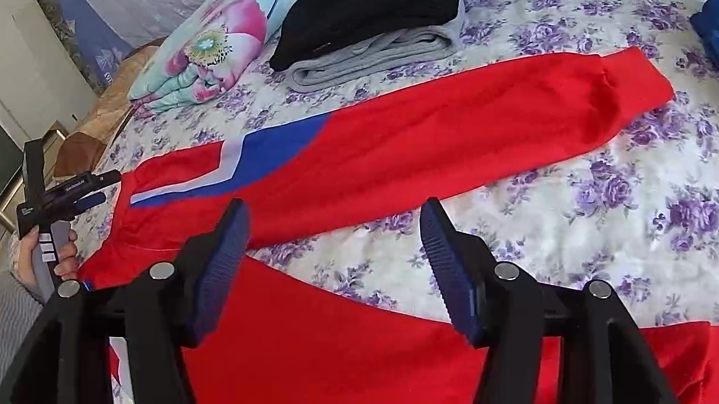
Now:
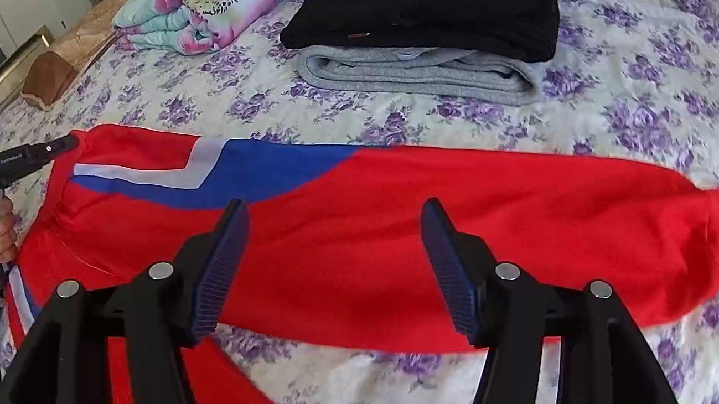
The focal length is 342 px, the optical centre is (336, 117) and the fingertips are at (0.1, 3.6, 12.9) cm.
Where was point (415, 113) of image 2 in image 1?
[373, 85]
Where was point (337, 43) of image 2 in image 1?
[310, 57]
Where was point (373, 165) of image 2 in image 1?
[347, 117]
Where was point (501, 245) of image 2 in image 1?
[438, 134]
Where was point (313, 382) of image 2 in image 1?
[331, 258]
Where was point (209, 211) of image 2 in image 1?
[242, 186]
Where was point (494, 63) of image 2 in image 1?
[419, 35]
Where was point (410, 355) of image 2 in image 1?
[392, 217]
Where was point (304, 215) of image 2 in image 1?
[307, 163]
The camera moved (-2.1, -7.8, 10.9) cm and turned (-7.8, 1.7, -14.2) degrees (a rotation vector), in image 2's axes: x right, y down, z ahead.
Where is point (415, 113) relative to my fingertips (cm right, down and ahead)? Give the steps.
In image 1: (373, 85)
Lens distortion: small
With the camera's turn undone = (373, 85) rotated by (7.8, -1.7, 14.2) degrees = (376, 47)
Disparity in y = 47 - 113 = -66 px
Pixels from centre = 47 - 117 = -70 px
Depth = (focal length × move down - pixels from centre × move ahead) / disparity = (342 × (-7.8) - (-70) × 10.9) / (-66) = (-2667.6 - (-763)) / (-66) = -1904.6 / (-66) = 28.9 cm
Right of the camera = (x - centre x) × depth / focal length = (415 - 336) × 28.9 / 342 = 6.7 cm
Down from the camera = (y - centre y) × depth / focal length = (113 - 117) × 28.9 / 342 = -0.3 cm
From the fingertips = (right, down, depth) - fingertips = (6.7, -0.3, 28.9) - (0.1, 3.6, 12.9) = (6.6, -3.9, 16.0) cm
If I closed now, would that point be between the fingertips? no
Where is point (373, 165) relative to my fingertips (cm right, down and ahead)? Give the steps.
In image 1: (347, 117)
Lens distortion: small
With the camera's turn undone = (347, 117) rotated by (7.8, -1.7, 14.2) degrees = (342, 72)
Disparity in y = 72 - 165 = -93 px
Pixels from centre = 72 - 117 = -45 px
Depth = (focal length × move down - pixels from centre × move ahead) / disparity = (342 × (-7.8) - (-45) × 10.9) / (-93) = (-2667.6 - (-490.5)) / (-93) = -2177.1 / (-93) = 23.4 cm
Right of the camera = (x - centre x) × depth / focal length = (373 - 336) × 23.4 / 342 = 2.5 cm
Down from the camera = (y - centre y) × depth / focal length = (165 - 117) × 23.4 / 342 = 3.3 cm
From the fingertips = (right, down, depth) - fingertips = (2.5, 3.3, 23.4) - (0.1, 3.6, 12.9) = (2.4, -0.3, 10.5) cm
If I closed now, would that point be between the fingertips? no
